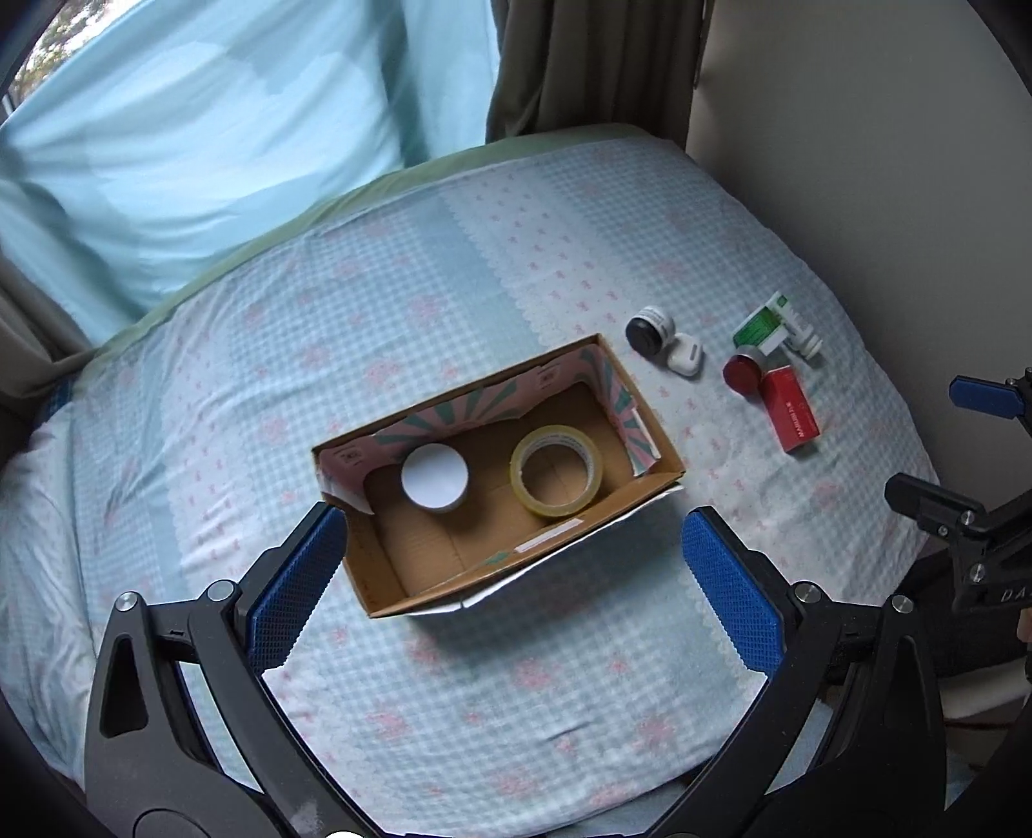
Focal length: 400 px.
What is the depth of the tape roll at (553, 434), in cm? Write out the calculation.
True size ≈ 9.5 cm
Edges: (509, 471), (602, 471)
Size in pixels = 602 − 509 = 93 px
Depth = focal length × true size ÷ size in pixels = 400 × 9.5 ÷ 93 = 40.9 cm
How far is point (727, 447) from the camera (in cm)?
44.3
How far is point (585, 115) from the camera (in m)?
0.74
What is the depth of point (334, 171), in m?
0.81
